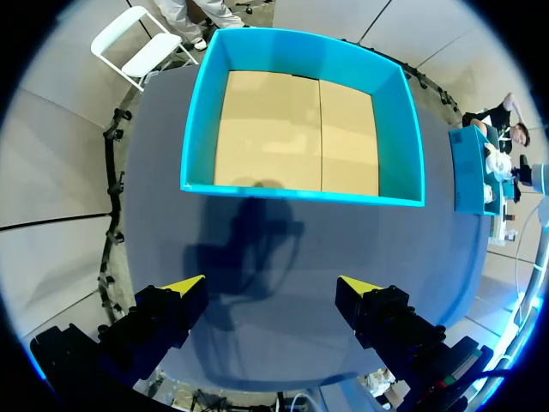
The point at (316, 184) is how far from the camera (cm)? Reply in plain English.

The z-distance from the camera to the point at (316, 184) is 35.0 centimeters.

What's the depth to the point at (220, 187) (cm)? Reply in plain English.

Looking through the camera, the point at (220, 187) is about 20.4 centimeters away.

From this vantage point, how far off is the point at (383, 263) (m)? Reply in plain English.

The point at (383, 263) appears at a camera distance of 0.379 meters.

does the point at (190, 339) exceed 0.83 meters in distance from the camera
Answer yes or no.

No.

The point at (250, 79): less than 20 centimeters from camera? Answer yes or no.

No.

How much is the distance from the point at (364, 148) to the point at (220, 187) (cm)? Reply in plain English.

The point at (364, 148) and the point at (220, 187) sit about 32.6 centimeters from each other.

